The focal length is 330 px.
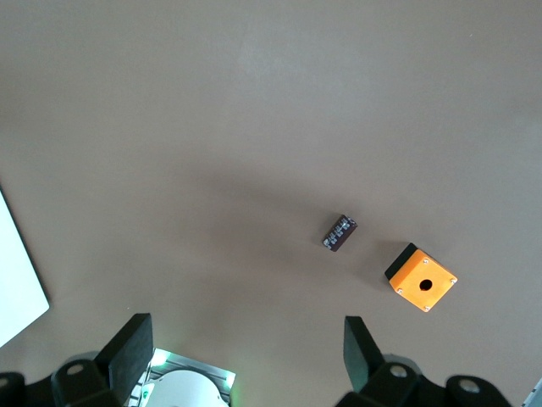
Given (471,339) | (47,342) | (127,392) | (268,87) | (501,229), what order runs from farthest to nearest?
(47,342) > (471,339) > (501,229) > (268,87) > (127,392)

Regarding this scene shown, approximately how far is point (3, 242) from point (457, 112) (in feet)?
2.62

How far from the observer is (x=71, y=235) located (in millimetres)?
608

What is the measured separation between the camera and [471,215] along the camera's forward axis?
1.854 feet

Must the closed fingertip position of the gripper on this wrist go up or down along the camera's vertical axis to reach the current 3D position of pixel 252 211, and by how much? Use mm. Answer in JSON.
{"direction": "up", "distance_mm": 48}

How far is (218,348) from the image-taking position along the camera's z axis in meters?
0.66

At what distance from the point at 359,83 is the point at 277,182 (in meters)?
0.21

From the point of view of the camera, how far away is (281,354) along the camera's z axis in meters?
0.66

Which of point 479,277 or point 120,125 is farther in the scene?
point 479,277

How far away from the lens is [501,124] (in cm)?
52.4

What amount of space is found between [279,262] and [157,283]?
237 millimetres

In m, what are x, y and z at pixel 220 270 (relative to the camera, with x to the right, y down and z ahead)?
(-0.098, 0.123, 0.613)

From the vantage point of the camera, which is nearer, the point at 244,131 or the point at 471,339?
the point at 244,131

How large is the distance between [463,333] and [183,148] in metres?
0.63

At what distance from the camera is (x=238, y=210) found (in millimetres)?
580

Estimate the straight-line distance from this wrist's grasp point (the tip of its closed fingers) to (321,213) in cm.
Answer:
42.5

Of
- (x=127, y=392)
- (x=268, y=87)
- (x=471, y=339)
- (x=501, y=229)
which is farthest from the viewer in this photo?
(x=471, y=339)

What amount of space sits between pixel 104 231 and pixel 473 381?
0.63 metres

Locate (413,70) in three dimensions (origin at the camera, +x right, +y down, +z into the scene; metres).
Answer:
(0.220, -0.210, 0.510)

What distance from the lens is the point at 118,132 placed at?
555 millimetres

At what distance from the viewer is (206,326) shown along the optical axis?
2.117 feet

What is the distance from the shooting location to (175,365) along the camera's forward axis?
2.206ft

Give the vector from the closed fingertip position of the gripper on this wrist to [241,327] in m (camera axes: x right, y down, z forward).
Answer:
(-0.051, 0.182, 0.479)

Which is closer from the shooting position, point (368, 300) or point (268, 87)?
point (268, 87)

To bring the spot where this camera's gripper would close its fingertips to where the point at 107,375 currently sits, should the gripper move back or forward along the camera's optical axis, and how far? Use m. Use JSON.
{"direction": "back", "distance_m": 0.051}

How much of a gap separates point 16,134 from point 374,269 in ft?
2.22

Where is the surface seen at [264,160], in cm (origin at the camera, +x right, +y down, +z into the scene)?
(-1.4, -7.5, 55.6)
